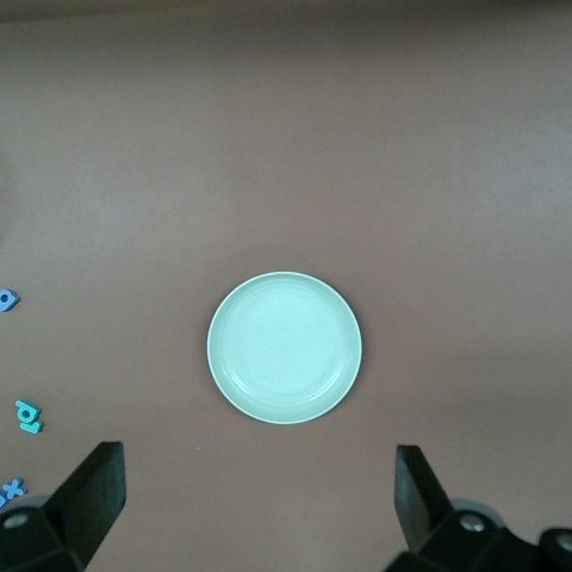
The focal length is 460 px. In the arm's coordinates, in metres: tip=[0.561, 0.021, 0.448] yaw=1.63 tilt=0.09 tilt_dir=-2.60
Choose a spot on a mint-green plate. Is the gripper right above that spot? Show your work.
Mint-green plate: at (285, 334)
Spot straight below the gripper: (297, 319)
Gap right in the picture: about -0.016 m
Gap up in the picture: about -0.019 m
Picture right, in the arm's axes = (cos(yaw), sin(yaw)) = (cos(1.63), sin(1.63)) = (-0.059, 0.998)
Picture up, in the arm's axes = (-sin(yaw), cos(yaw)) = (-0.998, -0.059)
Move = gap right * picture right + gap up * picture up = -0.016 * (-0.059, 0.998) + (-0.019) * (-0.998, -0.059) = (0.020, -0.015) m
Goal = tip + move = (0.561, 0.021) + (0.020, -0.015) = (0.581, 0.006) m
Length of the move = sqrt(0.020^2 + (-0.015)^2) = 0.025 m
Lined up (within 0.02 m)? 0.025 >= 0.02, so no
